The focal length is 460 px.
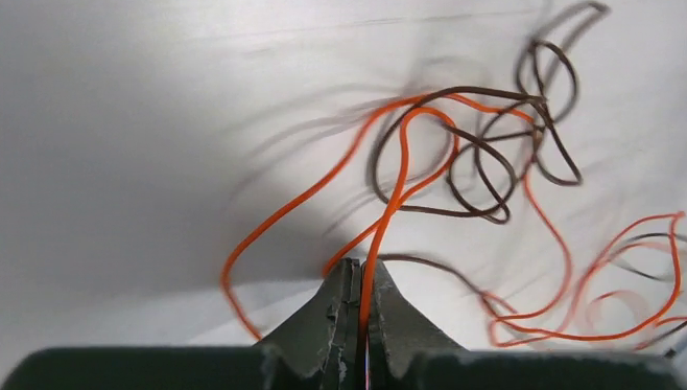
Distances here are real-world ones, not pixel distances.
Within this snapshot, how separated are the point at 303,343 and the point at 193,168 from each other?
0.060 meters

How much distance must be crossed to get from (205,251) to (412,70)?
0.083 m

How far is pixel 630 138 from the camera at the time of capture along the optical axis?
0.780 ft

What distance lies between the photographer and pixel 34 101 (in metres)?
0.094

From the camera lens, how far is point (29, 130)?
9.5cm

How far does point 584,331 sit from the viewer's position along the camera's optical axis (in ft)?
1.115

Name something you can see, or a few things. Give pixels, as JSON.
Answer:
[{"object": "orange cable", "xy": [403, 166]}]

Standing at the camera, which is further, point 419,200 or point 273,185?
point 419,200

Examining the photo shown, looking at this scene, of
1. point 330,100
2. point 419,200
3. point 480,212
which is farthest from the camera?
point 480,212

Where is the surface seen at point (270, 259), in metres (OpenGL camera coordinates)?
(-0.023, -0.020, -0.142)

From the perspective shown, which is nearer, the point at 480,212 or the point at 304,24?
the point at 304,24

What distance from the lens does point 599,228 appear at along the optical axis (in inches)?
10.56

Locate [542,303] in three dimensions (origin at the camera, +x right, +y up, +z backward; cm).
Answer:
(12.3, -6.8, -27.0)

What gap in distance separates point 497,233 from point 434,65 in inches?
3.81

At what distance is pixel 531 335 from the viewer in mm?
286

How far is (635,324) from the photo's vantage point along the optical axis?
0.413 meters

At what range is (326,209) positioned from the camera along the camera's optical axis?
14.5cm

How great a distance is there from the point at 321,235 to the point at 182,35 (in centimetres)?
7.3
